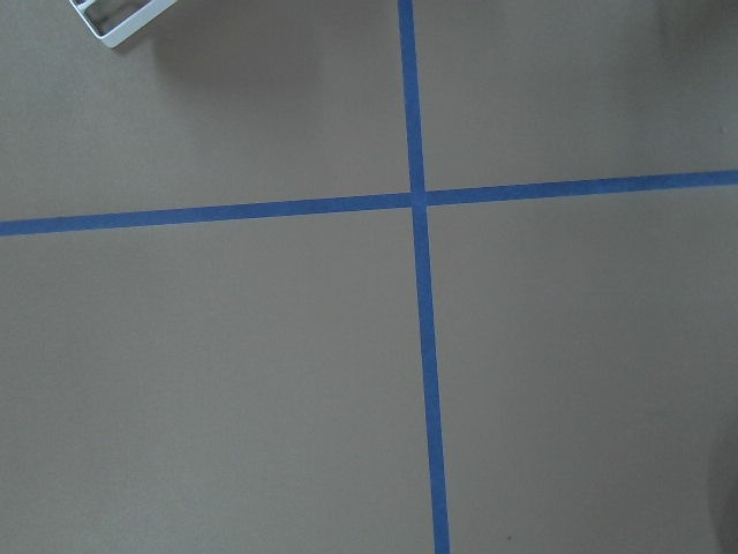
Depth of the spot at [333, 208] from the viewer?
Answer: 0.363 meters from the camera.
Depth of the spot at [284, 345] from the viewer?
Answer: 0.363 meters from the camera.
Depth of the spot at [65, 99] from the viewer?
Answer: 0.369 meters from the camera.
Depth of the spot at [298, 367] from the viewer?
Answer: 0.363 meters from the camera.
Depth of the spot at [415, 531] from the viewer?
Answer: 0.360 meters from the camera.
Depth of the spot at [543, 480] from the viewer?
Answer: 0.358 meters from the camera.
